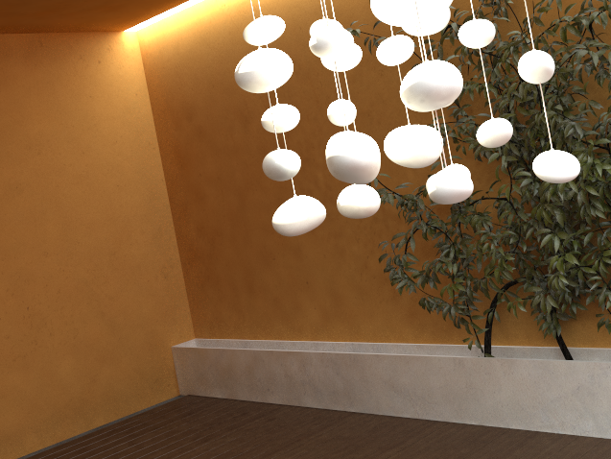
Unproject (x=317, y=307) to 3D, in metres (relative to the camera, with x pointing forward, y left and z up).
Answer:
(6.02, -0.08, -0.55)

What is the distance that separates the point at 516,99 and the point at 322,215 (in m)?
2.72

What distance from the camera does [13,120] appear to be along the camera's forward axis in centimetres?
615

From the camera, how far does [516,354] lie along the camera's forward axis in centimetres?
490

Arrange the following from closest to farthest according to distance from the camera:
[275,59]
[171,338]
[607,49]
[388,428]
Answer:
[275,59] → [607,49] → [388,428] → [171,338]

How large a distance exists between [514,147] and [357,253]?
63.7 inches

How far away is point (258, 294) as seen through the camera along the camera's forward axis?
644cm

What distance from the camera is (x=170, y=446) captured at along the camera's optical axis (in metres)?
5.56

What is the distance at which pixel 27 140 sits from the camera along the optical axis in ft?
20.4

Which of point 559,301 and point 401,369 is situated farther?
point 401,369

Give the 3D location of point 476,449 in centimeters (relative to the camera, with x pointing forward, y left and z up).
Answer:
(451, -89, -115)

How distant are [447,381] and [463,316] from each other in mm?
407

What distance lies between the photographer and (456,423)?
16.3 feet

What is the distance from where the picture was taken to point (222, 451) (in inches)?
207

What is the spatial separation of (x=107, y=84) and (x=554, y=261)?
4.06 m

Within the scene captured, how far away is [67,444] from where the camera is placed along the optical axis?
6.08m

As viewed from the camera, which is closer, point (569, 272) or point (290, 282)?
point (569, 272)

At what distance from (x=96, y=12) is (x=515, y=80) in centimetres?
320

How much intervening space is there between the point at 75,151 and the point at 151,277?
1.19 m

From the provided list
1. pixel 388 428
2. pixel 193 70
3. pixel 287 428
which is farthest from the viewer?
pixel 193 70

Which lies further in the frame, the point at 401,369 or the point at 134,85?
the point at 134,85

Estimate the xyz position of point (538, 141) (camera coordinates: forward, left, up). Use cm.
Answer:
(429, -117, 44)

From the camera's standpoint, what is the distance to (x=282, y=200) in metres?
6.07
